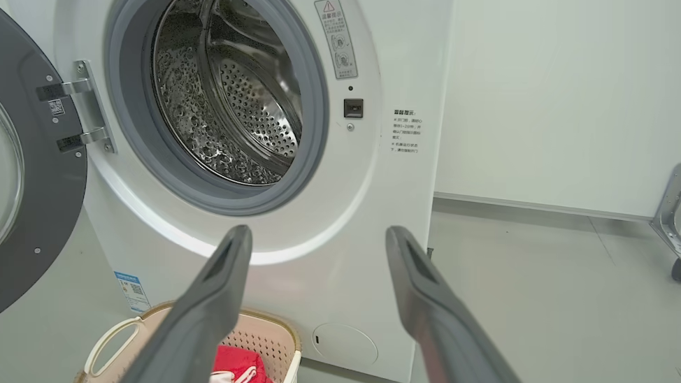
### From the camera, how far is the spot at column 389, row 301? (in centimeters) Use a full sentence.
Looking through the camera, the spot at column 389, row 301 is about 46.8 centimeters away.

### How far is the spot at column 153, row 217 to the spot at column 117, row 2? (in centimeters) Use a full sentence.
The actual distance between the spot at column 153, row 217 and the spot at column 117, row 2 is close to 30.8 centimeters.

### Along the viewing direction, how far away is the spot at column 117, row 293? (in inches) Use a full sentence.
The spot at column 117, row 293 appears at a camera distance of 29.2 inches.

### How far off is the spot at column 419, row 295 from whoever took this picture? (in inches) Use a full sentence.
The spot at column 419, row 295 has a depth from the camera of 3.1 inches.

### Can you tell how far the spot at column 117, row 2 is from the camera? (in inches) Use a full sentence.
Relative to the camera, the spot at column 117, row 2 sits at a depth of 15.2 inches.

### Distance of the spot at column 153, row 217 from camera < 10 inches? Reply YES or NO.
NO.

